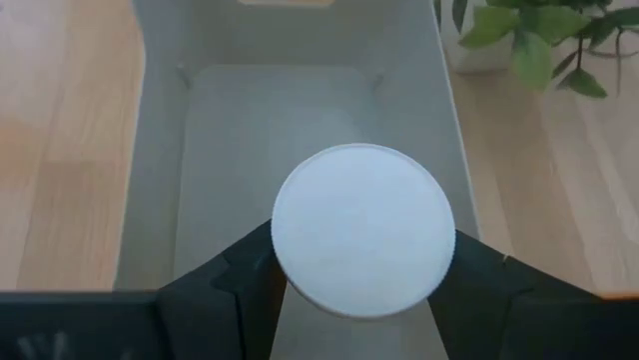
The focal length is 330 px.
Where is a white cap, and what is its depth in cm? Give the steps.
Pixel: (361, 230)
Endpoints: (271, 230), (454, 230)
Apparent size = 454 - 271 = 183 px
Actual size ≈ 4.5 cm
Distance from the camera = focal length × actual size / apparent size = 330 × 4.5 / 183 = 8.1 cm
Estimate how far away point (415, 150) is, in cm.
19.0
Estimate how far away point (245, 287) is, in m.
0.07
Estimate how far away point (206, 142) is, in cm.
20.4
